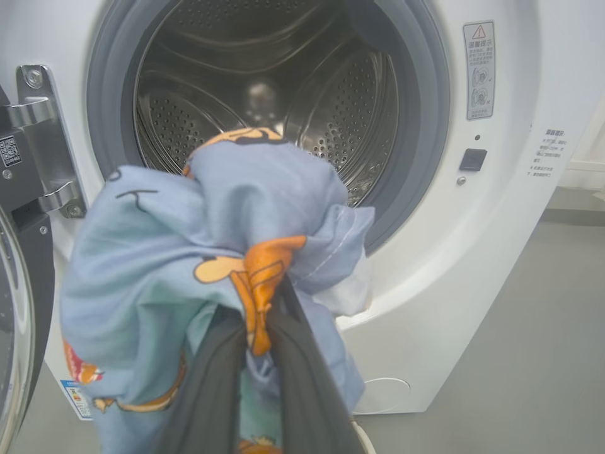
How big is the depth gap between pixel (410, 342) and pixel (432, 156)? Use inches. Return JSON. -> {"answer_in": 4.7}
In this picture, how far from the camera is pixel (435, 206)? Use inches. Return JSON. -> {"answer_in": 13.6}
Which has the larger distance to the camera, pixel (89, 32) or pixel (555, 434)? Return JSON. -> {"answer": "pixel (555, 434)"}
So which is further, pixel (467, 186) or pixel (116, 256)? Return JSON. -> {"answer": "pixel (467, 186)"}
Please determine how far apart pixel (89, 32) and pixel (116, 256) are. Use inches. Return JSON. -> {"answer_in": 9.0}
Any idea how far pixel (432, 156) is from pixel (435, 206)? Use inches. Return JSON. -> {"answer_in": 2.4}
Any idea how far pixel (467, 186) is from pixel (555, 434)? Use inches. Return JSON. -> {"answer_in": 19.8}
